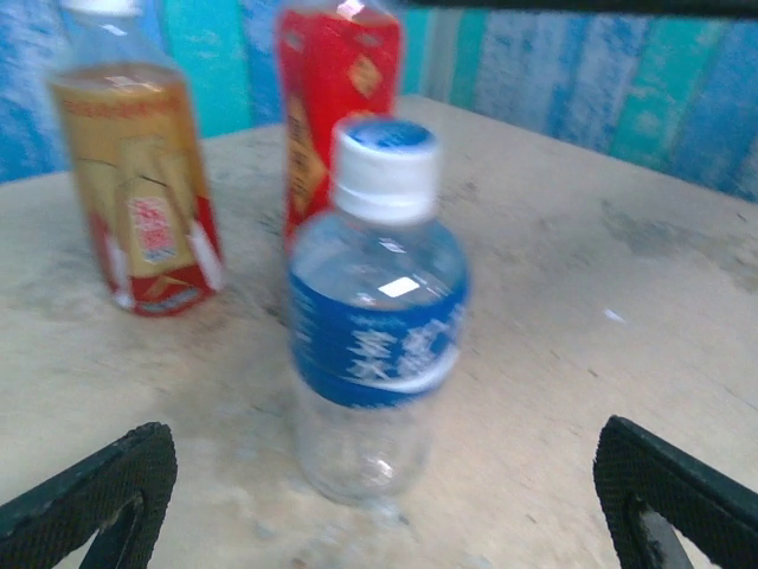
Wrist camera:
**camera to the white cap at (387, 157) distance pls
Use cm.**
12.2 centimetres

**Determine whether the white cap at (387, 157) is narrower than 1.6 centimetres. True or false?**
False

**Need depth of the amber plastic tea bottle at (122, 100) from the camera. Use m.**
0.217 metres

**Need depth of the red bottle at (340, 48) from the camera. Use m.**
0.232 metres

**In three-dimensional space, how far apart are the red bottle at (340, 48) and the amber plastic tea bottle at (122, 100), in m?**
0.108 metres

